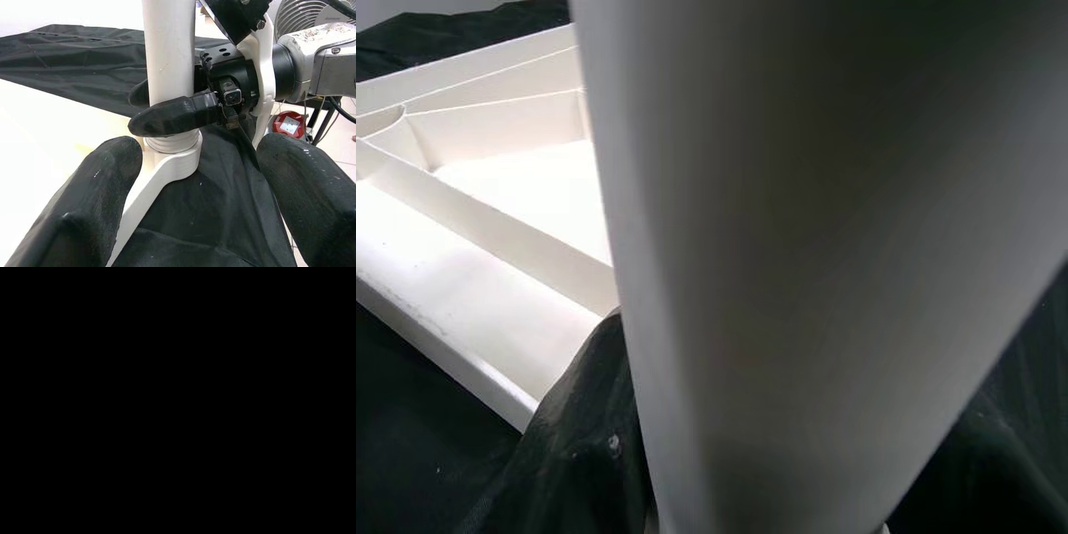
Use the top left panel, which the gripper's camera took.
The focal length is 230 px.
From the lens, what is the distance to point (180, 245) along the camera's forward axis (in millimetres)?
159

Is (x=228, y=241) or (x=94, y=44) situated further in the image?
(x=94, y=44)

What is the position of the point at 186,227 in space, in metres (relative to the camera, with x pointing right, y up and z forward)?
(0.004, -0.071, 0.170)

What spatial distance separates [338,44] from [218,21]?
0.097 metres

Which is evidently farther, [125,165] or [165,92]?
[165,92]

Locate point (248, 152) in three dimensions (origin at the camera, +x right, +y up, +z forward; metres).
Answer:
(0.073, -0.020, 0.241)

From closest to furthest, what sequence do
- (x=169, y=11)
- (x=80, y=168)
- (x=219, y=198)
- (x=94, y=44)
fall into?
(x=80, y=168), (x=169, y=11), (x=219, y=198), (x=94, y=44)

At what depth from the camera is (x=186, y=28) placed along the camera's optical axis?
160 millimetres

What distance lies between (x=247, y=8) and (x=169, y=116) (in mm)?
85

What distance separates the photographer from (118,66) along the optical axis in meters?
0.431

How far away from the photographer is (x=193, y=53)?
6.99 inches

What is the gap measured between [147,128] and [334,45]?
15.6 centimetres

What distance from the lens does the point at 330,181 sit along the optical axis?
2.42 inches

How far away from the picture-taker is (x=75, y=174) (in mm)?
67

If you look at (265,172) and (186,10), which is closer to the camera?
(265,172)

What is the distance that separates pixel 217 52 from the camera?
0.607 feet

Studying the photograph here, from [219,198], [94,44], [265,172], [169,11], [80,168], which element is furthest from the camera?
[94,44]

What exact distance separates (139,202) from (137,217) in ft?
0.043

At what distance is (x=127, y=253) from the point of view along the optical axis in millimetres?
156

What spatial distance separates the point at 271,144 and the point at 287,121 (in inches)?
50.05

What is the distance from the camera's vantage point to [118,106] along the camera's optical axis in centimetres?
31.4

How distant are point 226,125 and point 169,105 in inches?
1.93

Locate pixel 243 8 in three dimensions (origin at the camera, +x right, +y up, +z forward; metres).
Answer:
(0.037, 0.075, 0.133)
